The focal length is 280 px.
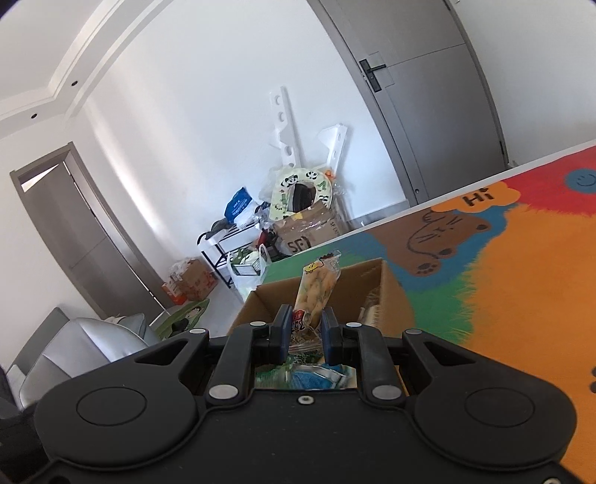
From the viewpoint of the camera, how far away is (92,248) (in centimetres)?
197.6

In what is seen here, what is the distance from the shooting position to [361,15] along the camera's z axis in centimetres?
121.9

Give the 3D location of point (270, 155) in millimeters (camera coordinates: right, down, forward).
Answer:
(-235, -611, 1790)

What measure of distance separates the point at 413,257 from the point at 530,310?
7.39 inches

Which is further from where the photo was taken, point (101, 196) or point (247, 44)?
point (101, 196)

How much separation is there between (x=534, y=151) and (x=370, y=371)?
169.3 centimetres

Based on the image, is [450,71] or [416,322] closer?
[416,322]

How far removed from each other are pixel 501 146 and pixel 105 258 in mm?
3324

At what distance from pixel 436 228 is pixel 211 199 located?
1.931 meters

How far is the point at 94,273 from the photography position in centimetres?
194.6

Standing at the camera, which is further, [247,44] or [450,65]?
[247,44]

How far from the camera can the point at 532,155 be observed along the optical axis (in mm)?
1113

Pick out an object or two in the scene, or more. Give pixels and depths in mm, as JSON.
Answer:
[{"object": "snack packet", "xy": [317, 294], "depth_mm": 141}, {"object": "colourful mat", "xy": [521, 298], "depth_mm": 217}]

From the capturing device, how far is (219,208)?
2.079 m

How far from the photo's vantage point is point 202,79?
61.49 inches

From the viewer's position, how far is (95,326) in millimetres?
587

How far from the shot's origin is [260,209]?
1.725 meters

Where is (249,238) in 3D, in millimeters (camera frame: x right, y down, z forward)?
(-419, -62, 2046)
